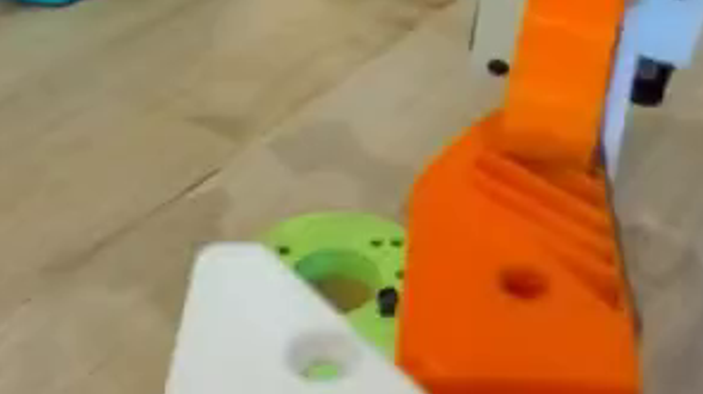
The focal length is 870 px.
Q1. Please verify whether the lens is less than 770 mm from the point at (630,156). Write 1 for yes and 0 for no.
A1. 1

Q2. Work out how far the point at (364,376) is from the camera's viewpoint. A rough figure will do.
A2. about 11 cm

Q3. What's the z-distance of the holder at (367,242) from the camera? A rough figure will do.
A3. about 35 cm

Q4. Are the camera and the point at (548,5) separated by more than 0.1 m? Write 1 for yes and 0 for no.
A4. 1

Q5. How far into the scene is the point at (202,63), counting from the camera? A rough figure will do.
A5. about 52 cm

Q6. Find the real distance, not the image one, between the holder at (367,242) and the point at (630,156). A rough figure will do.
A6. about 18 cm

